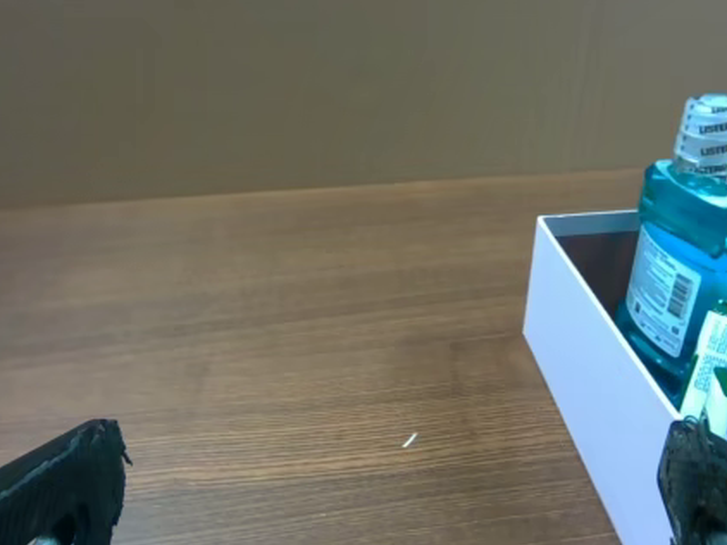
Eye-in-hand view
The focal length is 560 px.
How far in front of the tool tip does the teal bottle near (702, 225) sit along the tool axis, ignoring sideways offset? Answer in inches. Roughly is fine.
Around 7 inches
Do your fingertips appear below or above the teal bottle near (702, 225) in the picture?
Below
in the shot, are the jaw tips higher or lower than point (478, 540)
Higher
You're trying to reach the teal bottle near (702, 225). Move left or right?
Right
